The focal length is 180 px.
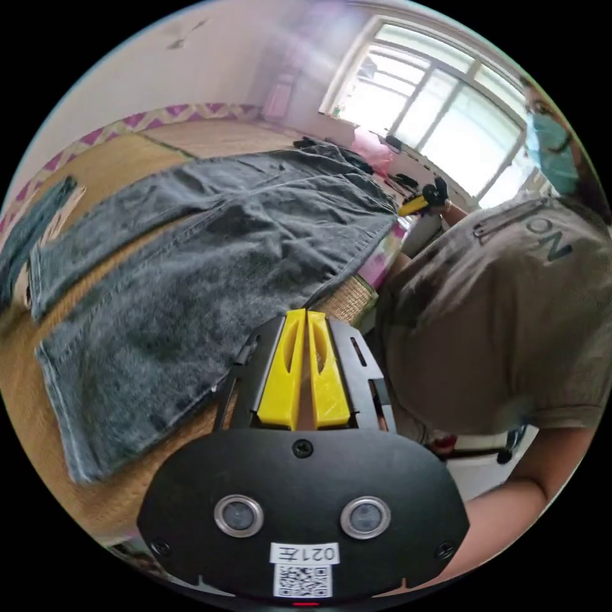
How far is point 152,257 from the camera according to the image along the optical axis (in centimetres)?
27.7

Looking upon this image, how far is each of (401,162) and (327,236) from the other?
2.737m

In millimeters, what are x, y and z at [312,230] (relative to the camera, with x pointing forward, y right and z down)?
(470, 13, -224)

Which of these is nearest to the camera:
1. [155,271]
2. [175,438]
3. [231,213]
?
[175,438]

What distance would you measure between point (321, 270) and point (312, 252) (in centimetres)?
5.2

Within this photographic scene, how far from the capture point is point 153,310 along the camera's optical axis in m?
0.240

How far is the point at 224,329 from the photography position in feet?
0.893

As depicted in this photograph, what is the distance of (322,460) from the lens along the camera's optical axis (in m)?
0.089

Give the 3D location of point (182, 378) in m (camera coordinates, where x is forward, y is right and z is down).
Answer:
(0.219, -0.185, 0.099)

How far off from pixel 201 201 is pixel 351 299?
1.666 feet

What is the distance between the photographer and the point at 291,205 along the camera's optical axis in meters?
0.518

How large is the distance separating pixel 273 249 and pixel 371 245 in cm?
34.5

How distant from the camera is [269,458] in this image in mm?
90

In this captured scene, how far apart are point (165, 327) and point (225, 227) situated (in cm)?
25.4

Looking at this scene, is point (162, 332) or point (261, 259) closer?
point (162, 332)

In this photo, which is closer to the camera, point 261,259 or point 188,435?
point 188,435

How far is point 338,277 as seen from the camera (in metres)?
0.380

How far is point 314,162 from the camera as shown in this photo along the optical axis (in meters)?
0.927

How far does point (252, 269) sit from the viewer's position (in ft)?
1.086

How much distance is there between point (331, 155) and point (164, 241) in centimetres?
138.9

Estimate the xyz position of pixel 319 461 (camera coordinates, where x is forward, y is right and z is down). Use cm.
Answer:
(8.9, 0.7, 9.1)

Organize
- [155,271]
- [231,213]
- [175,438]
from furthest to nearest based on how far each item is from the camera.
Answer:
[231,213] → [155,271] → [175,438]

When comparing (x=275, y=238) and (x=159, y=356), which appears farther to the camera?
(x=275, y=238)
